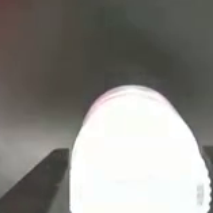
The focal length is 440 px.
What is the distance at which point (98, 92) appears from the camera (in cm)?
19.5

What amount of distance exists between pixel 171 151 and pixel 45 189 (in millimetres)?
28

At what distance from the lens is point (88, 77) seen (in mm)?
194

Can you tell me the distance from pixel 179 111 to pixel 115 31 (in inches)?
1.77

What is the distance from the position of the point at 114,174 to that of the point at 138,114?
14 millimetres

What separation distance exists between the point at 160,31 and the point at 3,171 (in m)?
0.094

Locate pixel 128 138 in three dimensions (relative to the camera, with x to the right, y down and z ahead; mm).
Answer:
(4, 7, 93)

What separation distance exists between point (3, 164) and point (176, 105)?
0.269 feet

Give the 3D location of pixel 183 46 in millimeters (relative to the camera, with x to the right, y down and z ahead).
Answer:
(33, -26, 192)

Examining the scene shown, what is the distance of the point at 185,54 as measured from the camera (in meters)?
0.192

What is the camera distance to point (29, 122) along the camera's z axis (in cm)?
19.7

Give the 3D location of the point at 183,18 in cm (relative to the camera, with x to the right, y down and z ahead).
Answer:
(3.3, -3.8, 19.0)

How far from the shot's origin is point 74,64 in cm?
19.3

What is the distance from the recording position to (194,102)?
19.6 centimetres

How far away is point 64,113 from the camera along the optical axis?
0.644 feet

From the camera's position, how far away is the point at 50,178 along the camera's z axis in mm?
87

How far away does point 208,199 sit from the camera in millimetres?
93
